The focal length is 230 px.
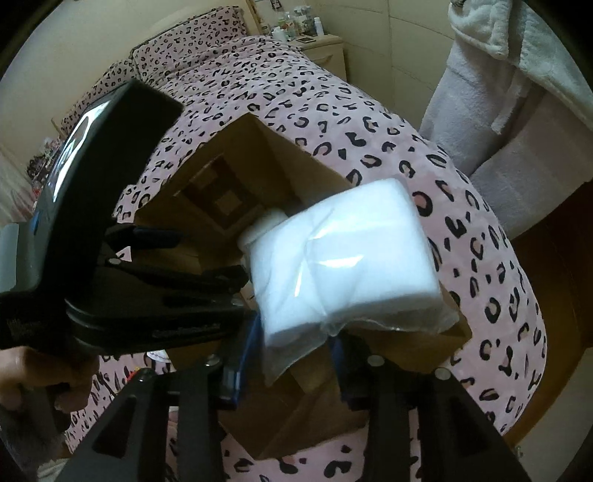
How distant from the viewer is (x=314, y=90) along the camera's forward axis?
0.46 meters

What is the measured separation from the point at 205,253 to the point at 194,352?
0.476 ft

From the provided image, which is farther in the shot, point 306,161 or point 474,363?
point 474,363

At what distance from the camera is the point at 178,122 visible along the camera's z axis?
56.6 cm

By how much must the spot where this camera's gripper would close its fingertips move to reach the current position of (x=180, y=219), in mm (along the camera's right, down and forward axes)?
(-109, -72, 70)

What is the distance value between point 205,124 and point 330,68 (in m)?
1.16

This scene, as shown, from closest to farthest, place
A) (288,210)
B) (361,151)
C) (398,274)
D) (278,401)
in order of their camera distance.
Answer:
(398,274) < (278,401) < (288,210) < (361,151)

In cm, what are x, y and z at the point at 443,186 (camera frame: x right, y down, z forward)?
(22.6, -10.4, 27.4)

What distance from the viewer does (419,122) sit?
0.88 meters

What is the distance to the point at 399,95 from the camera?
34.94 inches

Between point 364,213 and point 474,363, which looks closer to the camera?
point 364,213

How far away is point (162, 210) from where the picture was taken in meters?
0.18

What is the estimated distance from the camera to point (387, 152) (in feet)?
1.07

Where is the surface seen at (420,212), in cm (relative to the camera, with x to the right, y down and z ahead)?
(17.6, -5.9, 27.2)

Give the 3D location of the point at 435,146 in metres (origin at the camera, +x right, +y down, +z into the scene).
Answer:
(0.269, -0.205, 0.329)

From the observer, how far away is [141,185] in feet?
1.54

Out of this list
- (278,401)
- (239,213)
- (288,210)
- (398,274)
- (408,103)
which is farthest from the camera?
(408,103)

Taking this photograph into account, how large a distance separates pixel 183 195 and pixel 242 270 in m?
0.09

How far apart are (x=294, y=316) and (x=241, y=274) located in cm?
6.7

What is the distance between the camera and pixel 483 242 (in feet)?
0.81

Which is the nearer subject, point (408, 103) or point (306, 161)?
point (306, 161)

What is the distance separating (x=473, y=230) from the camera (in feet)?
0.83

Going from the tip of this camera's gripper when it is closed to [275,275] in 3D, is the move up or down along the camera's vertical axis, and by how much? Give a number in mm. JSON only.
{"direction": "up", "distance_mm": 27}

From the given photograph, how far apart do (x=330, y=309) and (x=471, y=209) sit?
31.5cm

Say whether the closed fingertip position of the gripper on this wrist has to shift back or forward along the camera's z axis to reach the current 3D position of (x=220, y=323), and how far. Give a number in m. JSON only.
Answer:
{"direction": "back", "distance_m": 0.024}

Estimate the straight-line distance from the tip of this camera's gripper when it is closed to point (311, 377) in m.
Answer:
0.15

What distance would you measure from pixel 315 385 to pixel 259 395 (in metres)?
0.09
